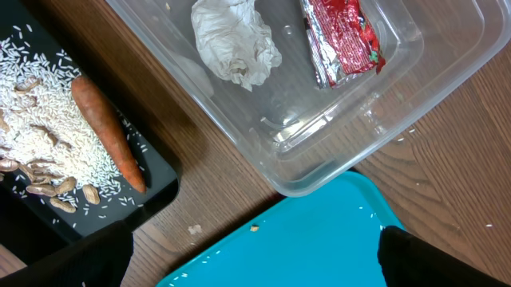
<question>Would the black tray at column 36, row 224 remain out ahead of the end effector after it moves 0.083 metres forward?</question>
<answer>Yep.</answer>
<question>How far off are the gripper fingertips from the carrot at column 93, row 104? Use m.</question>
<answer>I estimate 0.215 metres.</answer>
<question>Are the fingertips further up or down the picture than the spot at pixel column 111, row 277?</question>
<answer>The fingertips are further up in the picture.</answer>
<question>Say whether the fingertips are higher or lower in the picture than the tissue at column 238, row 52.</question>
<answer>The fingertips are lower in the picture.</answer>
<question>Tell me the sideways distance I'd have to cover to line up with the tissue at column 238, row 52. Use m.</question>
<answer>0.015 metres to the left, approximately.</answer>
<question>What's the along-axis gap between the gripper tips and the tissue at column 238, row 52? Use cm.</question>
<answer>About 15.3 centimetres along the axis.</answer>
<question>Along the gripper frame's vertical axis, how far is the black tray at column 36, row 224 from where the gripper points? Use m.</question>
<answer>The gripper should go 0.132 metres down.</answer>
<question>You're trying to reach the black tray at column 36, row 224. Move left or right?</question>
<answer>Left, judging by the image.</answer>
